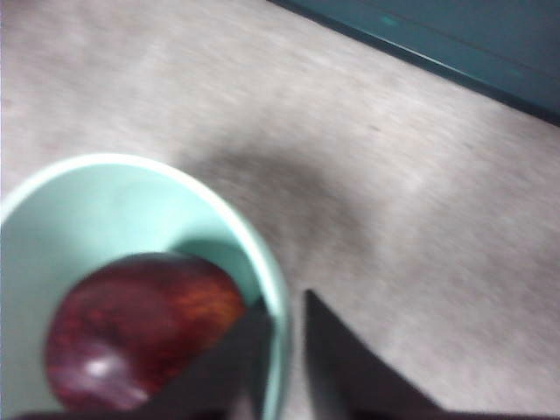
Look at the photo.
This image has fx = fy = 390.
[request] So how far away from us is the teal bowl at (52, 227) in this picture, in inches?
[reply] Approx. 5.8 in.
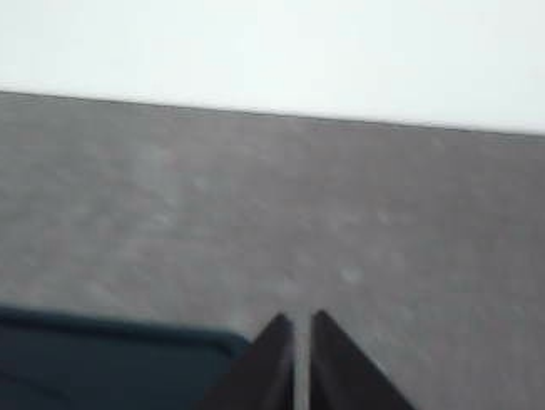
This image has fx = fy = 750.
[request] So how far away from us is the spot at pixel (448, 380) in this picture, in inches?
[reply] Approx. 16.4 in.
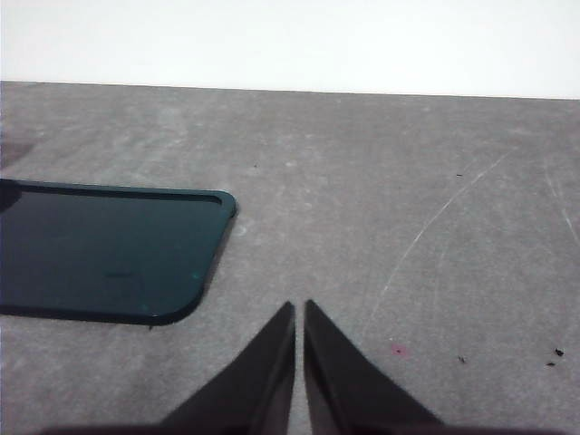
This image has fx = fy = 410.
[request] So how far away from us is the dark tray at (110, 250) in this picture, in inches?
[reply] Approx. 12.8 in.
